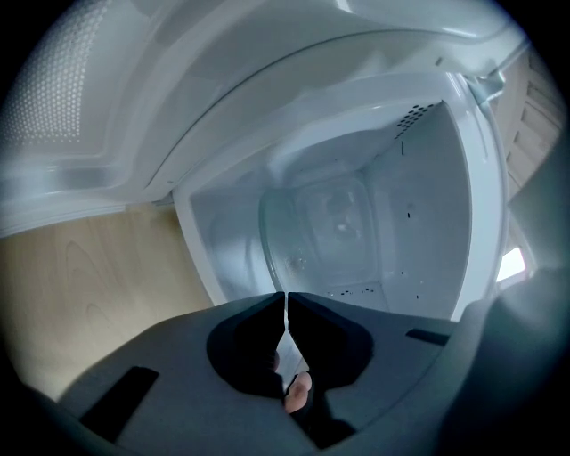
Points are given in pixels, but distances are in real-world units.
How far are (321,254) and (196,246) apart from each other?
28.6 cm

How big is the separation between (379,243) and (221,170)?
0.320 m

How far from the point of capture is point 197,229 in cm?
10.5

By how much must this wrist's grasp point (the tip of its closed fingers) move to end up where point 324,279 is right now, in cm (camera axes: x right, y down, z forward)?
(9.6, 8.3, 22.6)

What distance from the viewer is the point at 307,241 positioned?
330 millimetres

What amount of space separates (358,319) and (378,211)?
256 millimetres

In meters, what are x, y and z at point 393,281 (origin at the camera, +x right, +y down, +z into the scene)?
(0.226, 0.114, 0.227)

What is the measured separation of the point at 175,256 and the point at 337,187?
31.1cm

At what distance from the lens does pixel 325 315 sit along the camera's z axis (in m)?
0.065

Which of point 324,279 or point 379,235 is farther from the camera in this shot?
point 324,279

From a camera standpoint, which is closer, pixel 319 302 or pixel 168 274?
pixel 319 302

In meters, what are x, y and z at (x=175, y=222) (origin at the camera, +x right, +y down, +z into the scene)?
(-0.122, -0.006, 0.125)

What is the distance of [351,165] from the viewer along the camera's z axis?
0.759 ft

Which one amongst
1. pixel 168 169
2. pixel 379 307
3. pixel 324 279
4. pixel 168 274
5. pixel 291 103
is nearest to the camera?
pixel 291 103

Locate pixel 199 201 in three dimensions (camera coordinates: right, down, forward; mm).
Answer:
(-78, -24, 110)

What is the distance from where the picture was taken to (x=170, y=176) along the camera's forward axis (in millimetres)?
83

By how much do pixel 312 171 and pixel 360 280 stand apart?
0.292 meters

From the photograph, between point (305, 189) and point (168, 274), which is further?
point (305, 189)

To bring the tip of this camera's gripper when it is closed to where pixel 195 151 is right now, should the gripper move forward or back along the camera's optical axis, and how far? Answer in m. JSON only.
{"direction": "back", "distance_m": 0.041}

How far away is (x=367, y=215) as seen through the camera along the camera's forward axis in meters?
0.274

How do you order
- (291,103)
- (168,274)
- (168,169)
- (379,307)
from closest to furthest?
(291,103) < (168,169) < (168,274) < (379,307)

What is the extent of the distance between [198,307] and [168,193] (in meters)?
0.127

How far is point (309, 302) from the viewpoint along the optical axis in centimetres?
8.0

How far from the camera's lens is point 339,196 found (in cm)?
28.7

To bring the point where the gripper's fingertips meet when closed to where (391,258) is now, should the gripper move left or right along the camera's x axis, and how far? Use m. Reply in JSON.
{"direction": "right", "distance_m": 0.210}

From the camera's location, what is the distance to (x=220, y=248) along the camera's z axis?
0.412 ft

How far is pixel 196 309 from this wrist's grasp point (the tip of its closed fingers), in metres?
0.117
